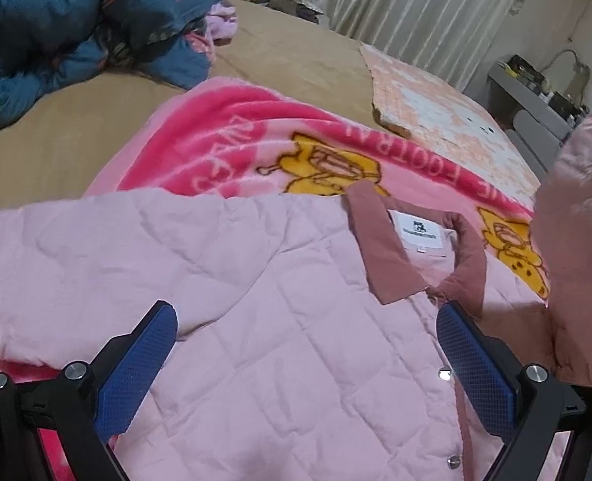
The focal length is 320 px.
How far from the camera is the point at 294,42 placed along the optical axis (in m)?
0.96

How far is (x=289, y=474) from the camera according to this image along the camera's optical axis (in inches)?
7.47

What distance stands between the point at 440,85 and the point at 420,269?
4.399ft

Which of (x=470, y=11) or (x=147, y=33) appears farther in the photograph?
(x=470, y=11)

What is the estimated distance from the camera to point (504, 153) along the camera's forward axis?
0.98m

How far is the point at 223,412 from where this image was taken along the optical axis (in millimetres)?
206

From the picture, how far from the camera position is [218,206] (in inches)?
12.68

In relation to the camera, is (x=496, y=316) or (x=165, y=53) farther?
(x=165, y=53)

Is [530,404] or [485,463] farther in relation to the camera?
[485,463]

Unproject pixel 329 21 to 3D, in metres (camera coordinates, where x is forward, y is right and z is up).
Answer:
(2.044, 0.249, 1.693)

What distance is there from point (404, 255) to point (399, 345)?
116 mm

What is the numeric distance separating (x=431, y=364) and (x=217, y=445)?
225 millimetres

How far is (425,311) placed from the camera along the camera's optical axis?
33.9 cm

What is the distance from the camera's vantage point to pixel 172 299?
238 mm

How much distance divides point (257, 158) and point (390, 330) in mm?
290

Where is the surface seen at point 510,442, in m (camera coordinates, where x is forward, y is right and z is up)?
(0.047, 0.045, -0.045)

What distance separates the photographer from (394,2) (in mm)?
1902

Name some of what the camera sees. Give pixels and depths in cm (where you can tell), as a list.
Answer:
- darker pink collar [387, 251]: 36.3 cm
- pale pink quilted jacket [284, 354]: 25.5 cm
- pink cartoon blanket [253, 131]: 47.0 cm
- peach mat [435, 106]: 100.6 cm
- crumpled blue floral quilt [46, 8]
